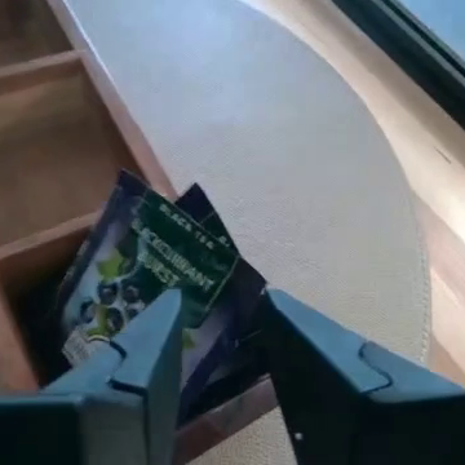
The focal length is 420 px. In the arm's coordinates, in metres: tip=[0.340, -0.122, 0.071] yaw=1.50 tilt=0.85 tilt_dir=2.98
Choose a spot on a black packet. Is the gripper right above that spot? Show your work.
Black packet: at (144, 264)
Where the gripper would land: (230, 304)
Gap right in the image ≈ -0.024 m
Gap up in the image ≈ 0.014 m
Image right, in the arm's axes = (cos(yaw), sin(yaw)) = (cos(1.50), sin(1.50)) = (0.071, 0.997)
Image up, in the arm's axes = (-sin(yaw), cos(yaw)) = (-0.997, 0.071)
Move = gap right × image right + gap up × image up = -0.024 × (0.071, 0.997) + 0.014 × (-0.997, 0.071) = (-0.016, -0.023) m
Goal = tip + move = (0.340, -0.122) + (-0.016, -0.023) = (0.324, -0.145) m
Length of the move = √((-0.016)² + (-0.023)²) = 0.028 m
Lined up (within 0.02 m)? 0.028 ≥ 0.02, so no
